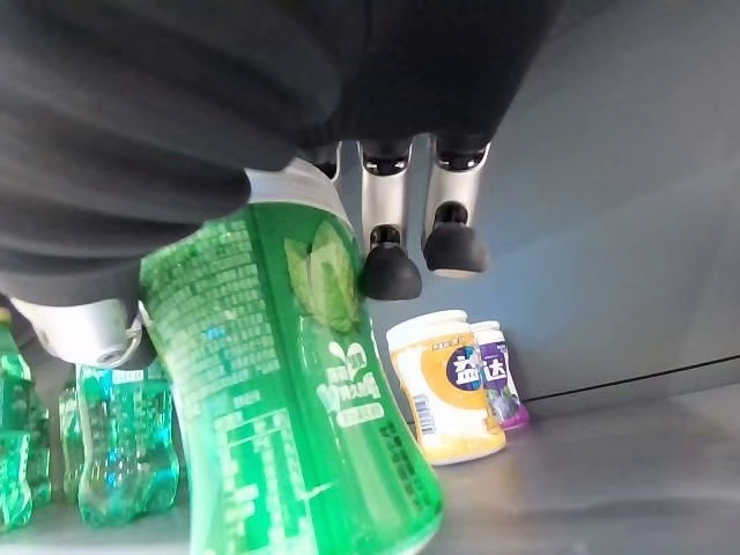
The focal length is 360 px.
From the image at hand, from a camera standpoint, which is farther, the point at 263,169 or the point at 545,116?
the point at 545,116

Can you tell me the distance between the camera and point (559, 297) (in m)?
0.308

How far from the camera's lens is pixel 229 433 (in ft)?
0.255

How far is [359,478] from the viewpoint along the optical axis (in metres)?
0.077

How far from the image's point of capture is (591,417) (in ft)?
0.886

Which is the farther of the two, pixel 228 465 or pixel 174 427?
pixel 174 427

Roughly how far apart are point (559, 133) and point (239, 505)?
0.360 metres

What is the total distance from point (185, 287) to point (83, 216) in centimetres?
3.3

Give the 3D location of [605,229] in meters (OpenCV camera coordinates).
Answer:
(0.202, -0.053, 0.294)

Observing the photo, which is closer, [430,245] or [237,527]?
[237,527]

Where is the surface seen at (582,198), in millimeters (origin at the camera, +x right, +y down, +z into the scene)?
(189, -80, 303)

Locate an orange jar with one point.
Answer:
[444, 386]

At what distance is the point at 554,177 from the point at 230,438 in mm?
335

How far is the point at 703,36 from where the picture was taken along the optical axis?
26.5 cm

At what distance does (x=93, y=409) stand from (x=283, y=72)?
300 mm

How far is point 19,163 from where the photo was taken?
4.6 centimetres

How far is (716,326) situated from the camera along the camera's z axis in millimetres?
258

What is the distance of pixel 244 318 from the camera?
81mm
